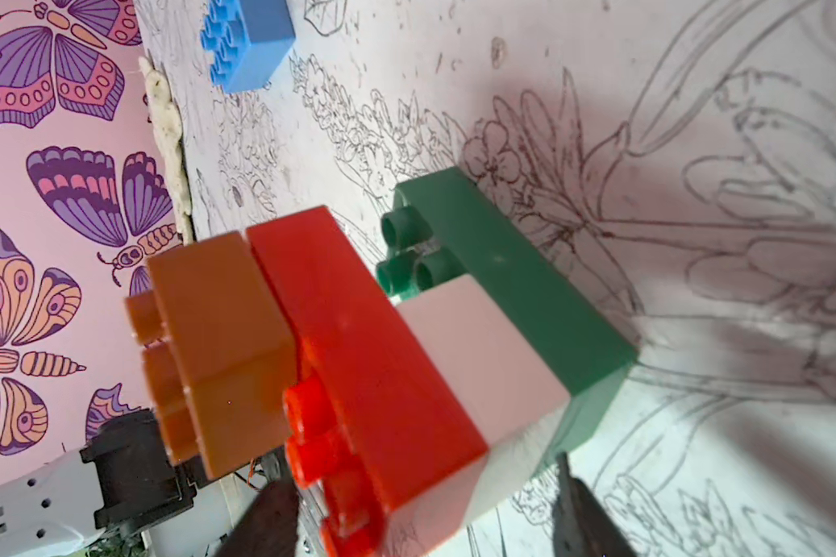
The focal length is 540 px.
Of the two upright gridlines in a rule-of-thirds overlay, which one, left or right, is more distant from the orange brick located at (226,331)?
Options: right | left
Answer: right
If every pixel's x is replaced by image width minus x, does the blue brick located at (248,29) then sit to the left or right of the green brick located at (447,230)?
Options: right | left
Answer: right
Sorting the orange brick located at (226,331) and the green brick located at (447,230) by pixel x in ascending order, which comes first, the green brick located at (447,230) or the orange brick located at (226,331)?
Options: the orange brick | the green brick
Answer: the orange brick
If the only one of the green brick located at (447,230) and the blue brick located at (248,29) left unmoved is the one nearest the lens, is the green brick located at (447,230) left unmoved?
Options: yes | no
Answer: yes
